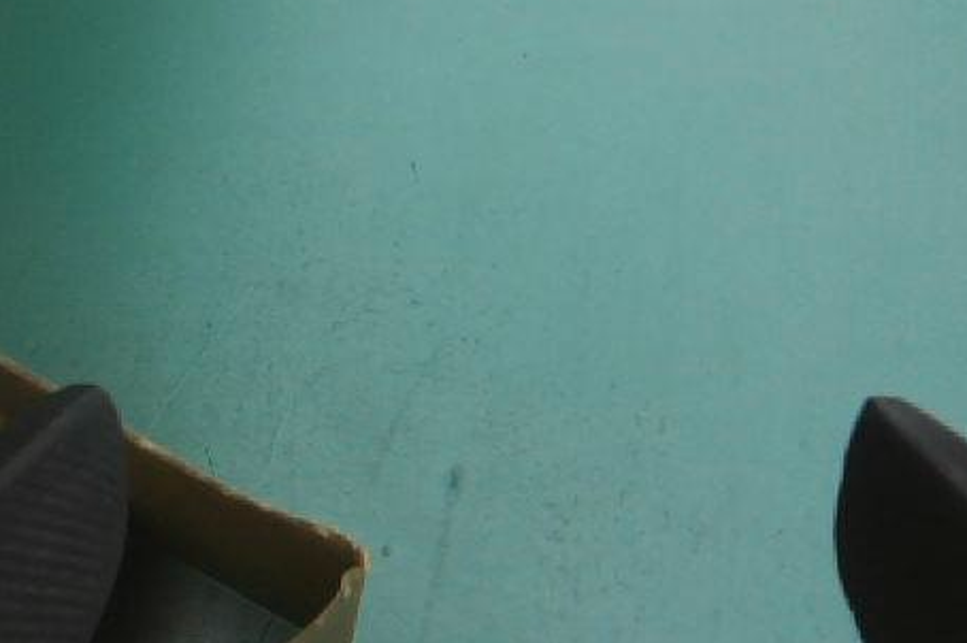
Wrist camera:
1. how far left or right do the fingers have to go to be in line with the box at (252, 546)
Left 7.3 centimetres.
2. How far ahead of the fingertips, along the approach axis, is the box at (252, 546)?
Approximately 17.4 centimetres.
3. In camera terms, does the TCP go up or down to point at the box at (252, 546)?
Down.
